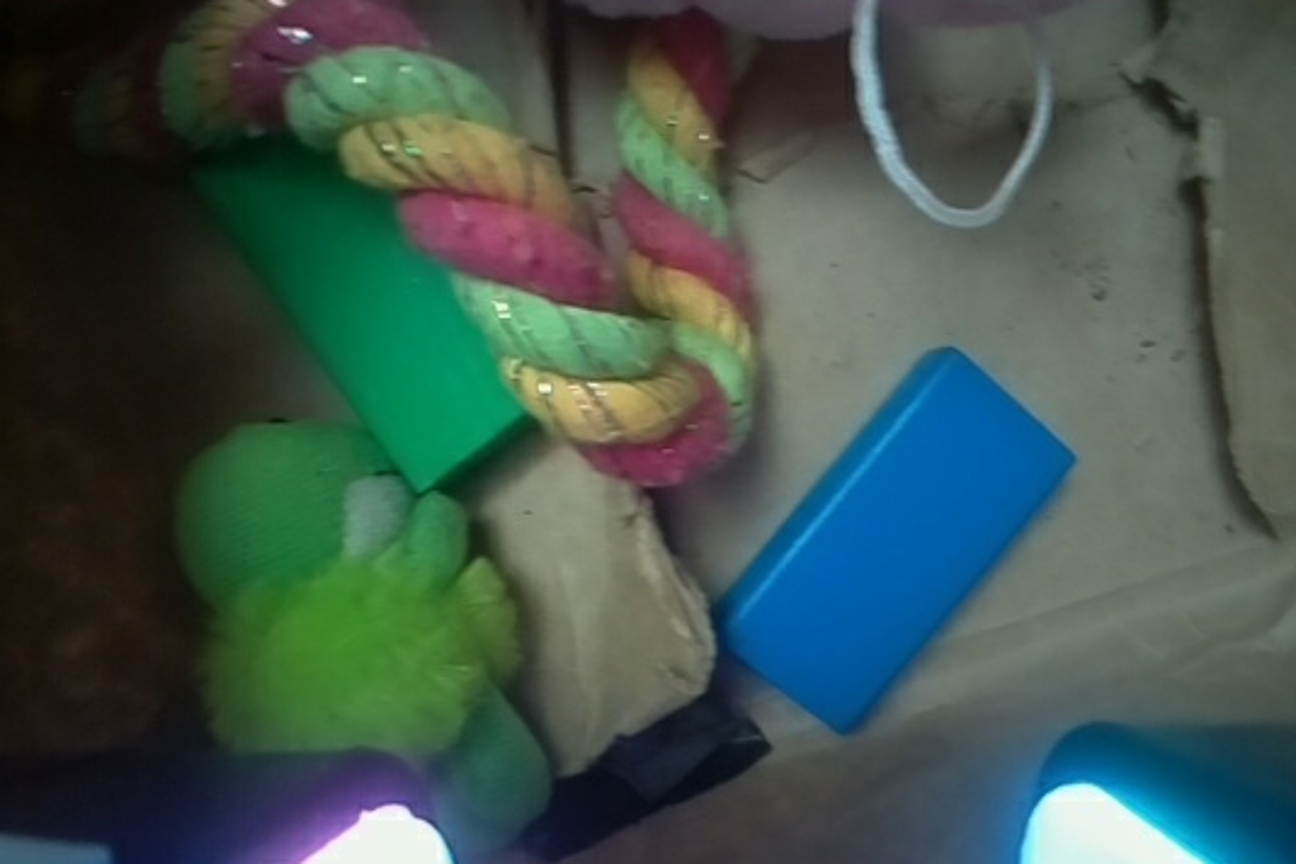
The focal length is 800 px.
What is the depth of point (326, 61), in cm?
8.3
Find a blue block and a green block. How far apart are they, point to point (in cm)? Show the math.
Blue block: pixel (955, 467), depth ≈ 13.5 cm
Green block: pixel (372, 304), depth ≈ 12.2 cm
Difference across the image ≈ 9.7 cm
Depth difference = 13.5 − 12.2 = 1.3 cm
Straight-line distance = √(difference across the image² + depth difference²) = √(9.7² + 1.3²) = 9.8 cm
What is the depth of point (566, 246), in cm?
8.8
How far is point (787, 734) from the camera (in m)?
0.152
